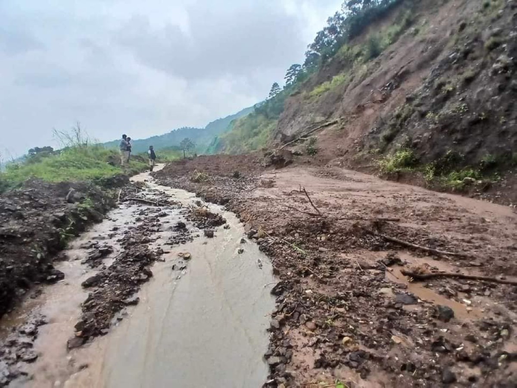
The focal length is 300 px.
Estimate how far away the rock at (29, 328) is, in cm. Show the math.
Edge pixels: (19, 329), (37, 329)
Actual size: about 25.1 cm
Size in pixels = 37 - 19 = 18 px
Depth = focal length * actual size / size in pixels = 300 * 25.1 / 18 = 418.3 cm
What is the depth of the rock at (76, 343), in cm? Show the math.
Edge pixels: (67, 346), (84, 341)
Actual size: about 24.0 cm
Size in pixels = sqrt((84 - 67)^2 + (346 - 341)^2) = 18 px
Depth = focal length * actual size / size in pixels = 300 * 24.0 / 18 = 400.0 cm
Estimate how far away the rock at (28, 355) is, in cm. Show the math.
Edge pixels: (18, 356), (37, 356)
Actual size: about 23.6 cm
Size in pixels = 37 - 18 = 19 px
Depth = focal length * actual size / size in pixels = 300 * 23.6 / 19 = 372.6 cm
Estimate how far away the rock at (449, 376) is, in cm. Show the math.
Edge pixels: (447, 368), (447, 384)
Actual size: about 14.7 cm
Size in pixels = 384 - 368 = 16 px
Depth = focal length * actual size / size in pixels = 300 * 14.7 / 16 = 275.6 cm
